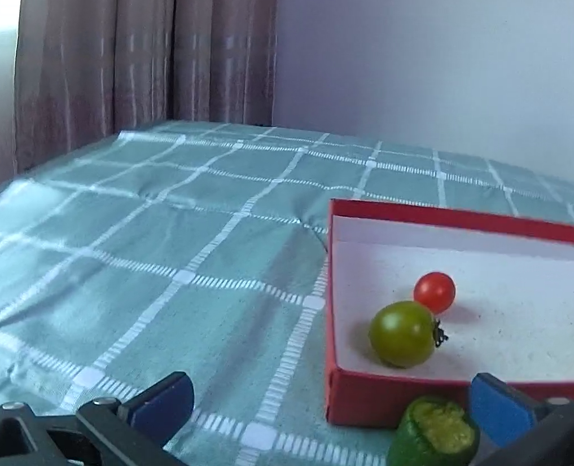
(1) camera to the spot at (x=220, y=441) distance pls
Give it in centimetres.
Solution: 16.1
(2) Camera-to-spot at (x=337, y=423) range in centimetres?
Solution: 17.2
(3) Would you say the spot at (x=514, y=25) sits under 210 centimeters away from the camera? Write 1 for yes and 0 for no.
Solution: 1
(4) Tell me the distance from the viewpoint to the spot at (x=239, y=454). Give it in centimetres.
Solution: 15.5
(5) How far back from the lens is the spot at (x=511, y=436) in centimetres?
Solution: 9.2
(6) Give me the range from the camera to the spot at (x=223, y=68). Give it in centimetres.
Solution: 123.9
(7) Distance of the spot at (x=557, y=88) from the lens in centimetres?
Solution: 92.9
